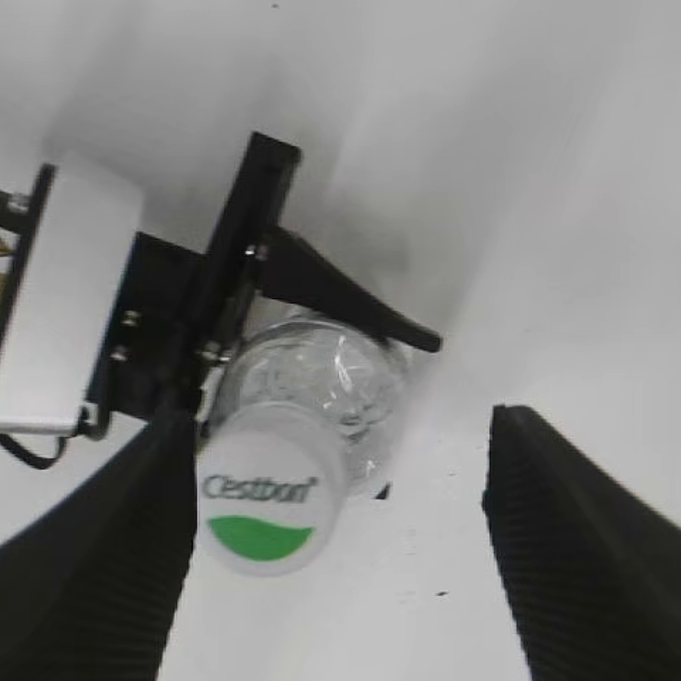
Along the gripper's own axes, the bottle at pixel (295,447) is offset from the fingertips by 0.7 cm to the left, 1.4 cm up and 1.6 cm back.
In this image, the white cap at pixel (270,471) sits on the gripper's left.
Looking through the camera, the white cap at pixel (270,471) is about 10.1 cm away.
